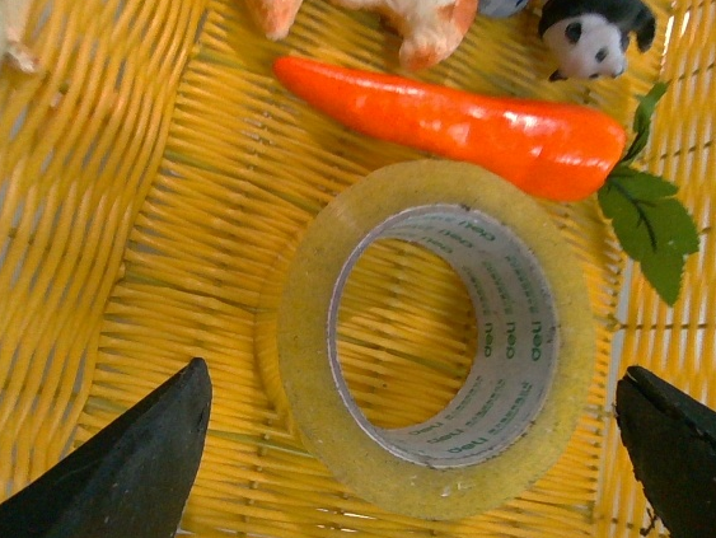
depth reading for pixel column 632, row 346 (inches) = 9
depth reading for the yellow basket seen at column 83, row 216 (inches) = 6
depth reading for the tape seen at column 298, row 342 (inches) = 5
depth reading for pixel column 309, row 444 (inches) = 5
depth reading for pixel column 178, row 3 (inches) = 7
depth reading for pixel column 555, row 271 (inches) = 7
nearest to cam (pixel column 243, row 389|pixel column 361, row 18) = pixel column 243, row 389
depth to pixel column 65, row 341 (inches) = 6
